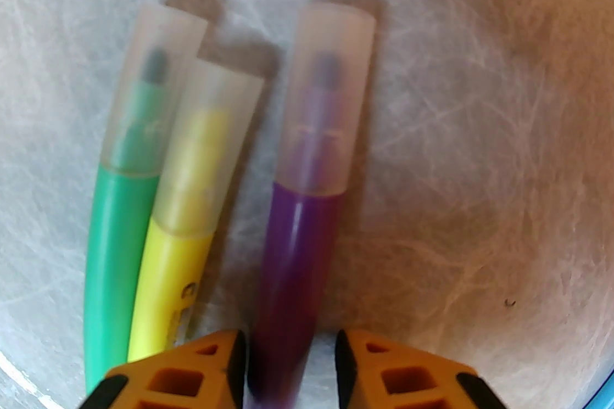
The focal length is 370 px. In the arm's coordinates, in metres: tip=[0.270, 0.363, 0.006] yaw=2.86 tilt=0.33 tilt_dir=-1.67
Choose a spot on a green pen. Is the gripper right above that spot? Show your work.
Green pen: pixel (167, 37)
Going straight down, the gripper lands at: (290, 333)
Gap right in the picture ≈ -0.025 m
Gap up in the picture ≈ 0.074 m
Picture right, in the arm's axes = (cos(yaw), sin(yaw)) = (cos(2.86), sin(2.86)) = (-0.961, 0.278)
Picture up, in the arm's axes = (-sin(yaw), cos(yaw)) = (-0.278, -0.961)
Move = gap right × picture right + gap up × picture up = -0.025 × (-0.961, 0.278) + 0.074 × (-0.278, -0.961) = (0.003, -0.078) m
New position = tip + move = (0.270, 0.363) + (0.003, -0.078) = (0.273, 0.285) m
Length of the move = √(0.003² + (-0.078)²) = 0.078 m
Lined up (within 0.02 m)? 0.078 ≥ 0.02, so no
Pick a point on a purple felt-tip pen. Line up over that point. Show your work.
Purple felt-tip pen: pixel (335, 34)
Going straight down, the gripper lands at: (290, 333)
Gap right in the picture ≈ 0.010 m
Gap up in the picture ≈ 0.074 m
Picture right, in the arm's axes = (cos(yaw), sin(yaw)) = (cos(2.86), sin(2.86)) = (-0.961, 0.278)
Picture up, in the arm's axes = (-sin(yaw), cos(yaw)) = (-0.278, -0.961)
Move = gap right × picture right + gap up × picture up = 0.010 × (-0.961, 0.278) + 0.074 × (-0.278, -0.961) = (-0.030, -0.068) m
New position = tip + move = (0.270, 0.363) + (-0.030, -0.068) = (0.240, 0.295) m
Length of the move = √((-0.030)² + (-0.068)²) = 0.074 m
Lined up to begin with (within 0.02 m)? 0.074 ≥ 0.02, so no
